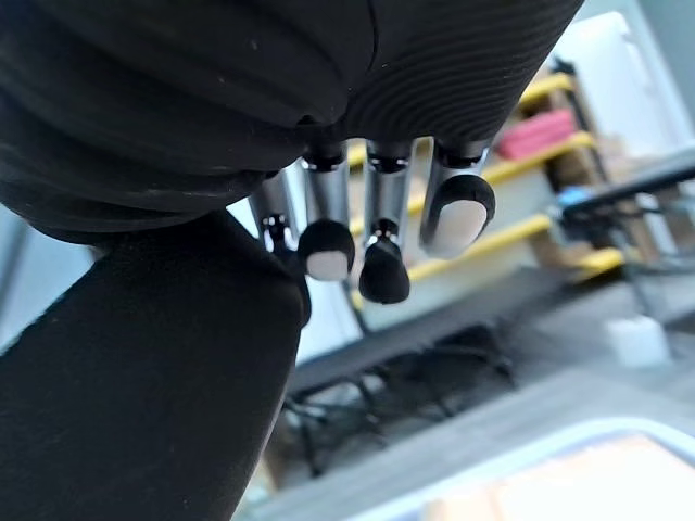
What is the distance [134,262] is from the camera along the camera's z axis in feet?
0.250

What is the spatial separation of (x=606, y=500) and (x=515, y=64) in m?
0.324

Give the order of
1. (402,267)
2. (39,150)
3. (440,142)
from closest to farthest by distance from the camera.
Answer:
(39,150) < (440,142) < (402,267)

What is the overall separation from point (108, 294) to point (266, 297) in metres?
0.036

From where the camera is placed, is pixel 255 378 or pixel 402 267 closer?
pixel 255 378

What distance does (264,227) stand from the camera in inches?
4.50

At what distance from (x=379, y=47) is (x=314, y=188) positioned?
2.34 inches

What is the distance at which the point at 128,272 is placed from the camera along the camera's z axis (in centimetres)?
7.7

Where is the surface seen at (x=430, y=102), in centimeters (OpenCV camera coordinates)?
(2.1, -4.0, 7.7)

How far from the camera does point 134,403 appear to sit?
6.9 cm

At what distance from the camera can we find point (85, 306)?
73mm

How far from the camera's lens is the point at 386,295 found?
14.2 centimetres

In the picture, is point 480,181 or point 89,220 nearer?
point 89,220

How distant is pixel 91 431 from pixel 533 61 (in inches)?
4.35

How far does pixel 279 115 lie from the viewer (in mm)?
56

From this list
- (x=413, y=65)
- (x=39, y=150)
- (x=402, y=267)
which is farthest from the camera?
(x=402, y=267)

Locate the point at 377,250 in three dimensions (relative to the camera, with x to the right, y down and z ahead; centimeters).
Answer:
(1.6, -1.0, 13.7)

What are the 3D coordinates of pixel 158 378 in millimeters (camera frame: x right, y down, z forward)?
(-39, 22, 71)

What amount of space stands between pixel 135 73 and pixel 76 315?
54 mm

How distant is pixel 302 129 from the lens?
64mm

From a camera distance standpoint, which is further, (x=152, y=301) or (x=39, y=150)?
(x=152, y=301)

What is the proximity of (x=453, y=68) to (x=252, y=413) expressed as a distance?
8.6 cm

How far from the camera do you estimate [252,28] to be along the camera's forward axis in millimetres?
44
